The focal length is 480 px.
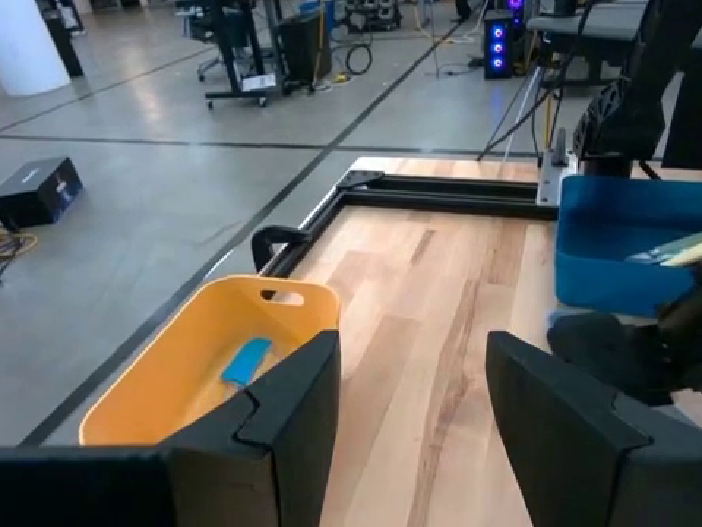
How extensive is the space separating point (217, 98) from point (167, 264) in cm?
261.4

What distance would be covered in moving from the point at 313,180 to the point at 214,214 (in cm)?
60.2

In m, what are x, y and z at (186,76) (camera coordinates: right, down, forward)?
(-1.754, -1.993, 5.134)

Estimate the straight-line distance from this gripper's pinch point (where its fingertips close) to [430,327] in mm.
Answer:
391

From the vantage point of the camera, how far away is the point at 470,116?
11.032 ft

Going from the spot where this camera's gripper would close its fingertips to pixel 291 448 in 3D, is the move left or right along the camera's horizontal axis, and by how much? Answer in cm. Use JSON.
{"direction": "left", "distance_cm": 2.3}

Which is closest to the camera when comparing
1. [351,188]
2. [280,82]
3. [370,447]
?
[370,447]

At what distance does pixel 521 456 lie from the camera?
0.281ft

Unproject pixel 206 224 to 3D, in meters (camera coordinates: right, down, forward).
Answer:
(-0.761, -0.205, 2.547)

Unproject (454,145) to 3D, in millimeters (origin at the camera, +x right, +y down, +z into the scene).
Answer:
(653, -743, 2970)

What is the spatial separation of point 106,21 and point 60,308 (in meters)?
6.531

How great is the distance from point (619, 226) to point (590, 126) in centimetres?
13.6

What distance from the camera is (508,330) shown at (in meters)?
0.471

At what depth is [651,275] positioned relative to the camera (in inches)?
16.23

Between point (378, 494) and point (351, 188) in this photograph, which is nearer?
point (378, 494)

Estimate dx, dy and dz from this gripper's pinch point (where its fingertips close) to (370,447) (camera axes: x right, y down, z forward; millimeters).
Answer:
(2, 130, 276)

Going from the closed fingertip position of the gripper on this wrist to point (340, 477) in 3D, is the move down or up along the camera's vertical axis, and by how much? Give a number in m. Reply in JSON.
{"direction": "down", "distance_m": 0.147}

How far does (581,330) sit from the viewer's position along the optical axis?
302mm

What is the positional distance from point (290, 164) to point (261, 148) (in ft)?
1.355

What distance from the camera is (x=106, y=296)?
214.6 centimetres

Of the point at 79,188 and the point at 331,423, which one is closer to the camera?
the point at 331,423

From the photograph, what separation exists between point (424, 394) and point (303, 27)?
4.320m

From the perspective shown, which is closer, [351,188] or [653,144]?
[653,144]

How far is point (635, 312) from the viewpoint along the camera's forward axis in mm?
448

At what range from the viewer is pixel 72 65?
550.6cm

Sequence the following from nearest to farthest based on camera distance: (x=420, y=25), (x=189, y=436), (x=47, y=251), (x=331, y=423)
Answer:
(x=189, y=436) < (x=331, y=423) < (x=47, y=251) < (x=420, y=25)

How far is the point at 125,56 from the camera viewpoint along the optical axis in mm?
5926
